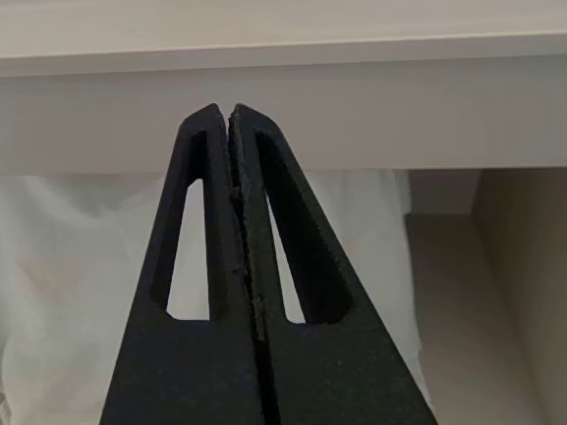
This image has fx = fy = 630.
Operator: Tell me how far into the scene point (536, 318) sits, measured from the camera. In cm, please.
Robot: Around 77.2 cm
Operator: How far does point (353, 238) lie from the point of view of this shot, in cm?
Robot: Around 63.7 cm
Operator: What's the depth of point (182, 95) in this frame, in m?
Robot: Around 0.384 m
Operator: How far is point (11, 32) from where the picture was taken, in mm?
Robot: Around 373 mm
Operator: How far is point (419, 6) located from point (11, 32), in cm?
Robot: Around 25.2 cm
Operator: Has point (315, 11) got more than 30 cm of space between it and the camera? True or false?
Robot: True
